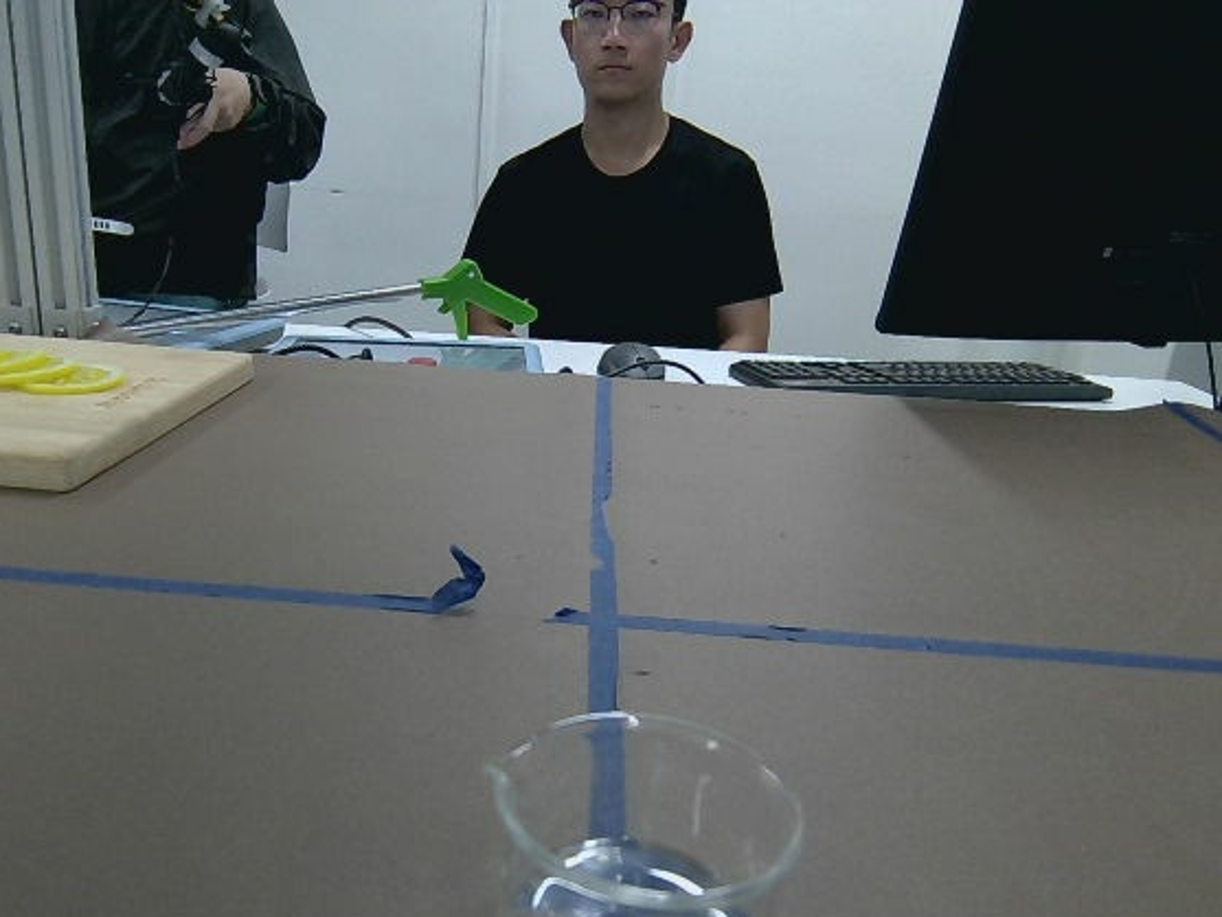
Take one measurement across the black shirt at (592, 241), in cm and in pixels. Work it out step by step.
Real size ≈ 51.2 cm
Edge pixels: (466, 253), (771, 226)
Size in the image = √((771 - 466)² + (253 - 226)²) = 306 px
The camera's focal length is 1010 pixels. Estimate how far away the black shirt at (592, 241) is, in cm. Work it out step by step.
Depth = focal length · real size / size in the image = 1010 · 51.2 / 306 = 169.0 cm
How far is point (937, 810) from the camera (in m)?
0.268
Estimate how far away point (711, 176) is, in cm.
162.2
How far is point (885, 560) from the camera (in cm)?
43.4
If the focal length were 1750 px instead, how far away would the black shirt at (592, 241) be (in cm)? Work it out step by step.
Depth = focal length · real size / size in the image = 1750 · 51.2 / 306 = 292.8 cm
